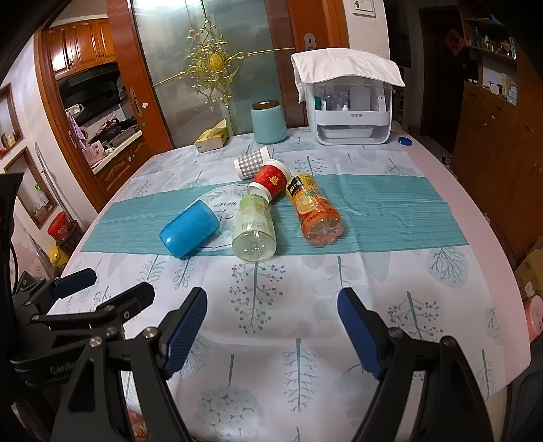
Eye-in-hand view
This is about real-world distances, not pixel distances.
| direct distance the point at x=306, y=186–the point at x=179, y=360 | 0.318 meters |
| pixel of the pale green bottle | x=255, y=231 |
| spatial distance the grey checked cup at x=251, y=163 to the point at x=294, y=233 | 0.211 meters |
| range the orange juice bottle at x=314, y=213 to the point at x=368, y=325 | 0.226 meters |
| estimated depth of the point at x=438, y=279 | 0.241 meters |
